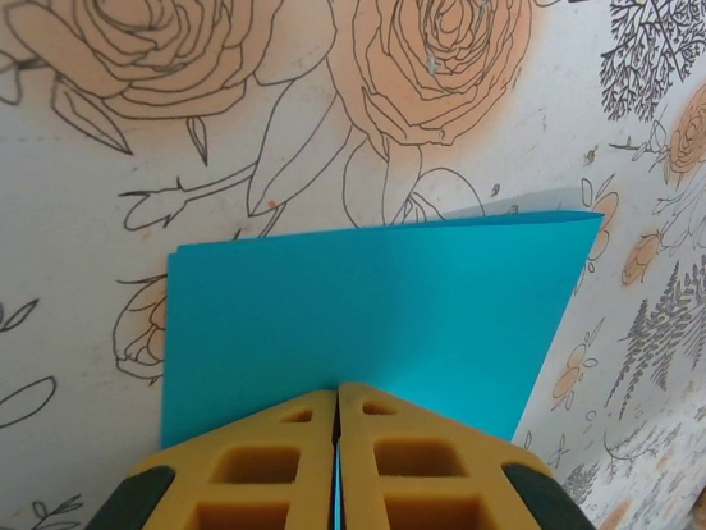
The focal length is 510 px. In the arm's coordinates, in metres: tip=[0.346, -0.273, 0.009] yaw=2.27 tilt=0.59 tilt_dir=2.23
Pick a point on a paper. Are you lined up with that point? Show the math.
Paper: at (435, 313)
Spot straight below the gripper: (333, 407)
Gap right in the picture ≈ 0.021 m
Gap up in the picture ≈ 0.015 m
Picture right, in the arm's axes = (cos(yaw), sin(yaw)) = (cos(2.27), sin(2.27)) = (-0.644, 0.765)
Picture up, in the arm's axes = (-sin(yaw), cos(yaw)) = (-0.765, -0.644)
Move = gap right × picture right + gap up × picture up = 0.021 × (-0.644, 0.765) + 0.015 × (-0.765, -0.644) = (-0.025, 0.006) m
New position = tip + move = (0.346, -0.273) + (-0.025, 0.006) = (0.321, -0.267) m
Length of the move = √((-0.025)² + 0.006²) = 0.026 m
Lined up (within 0.02 m)? 0.026 ≥ 0.02, so no
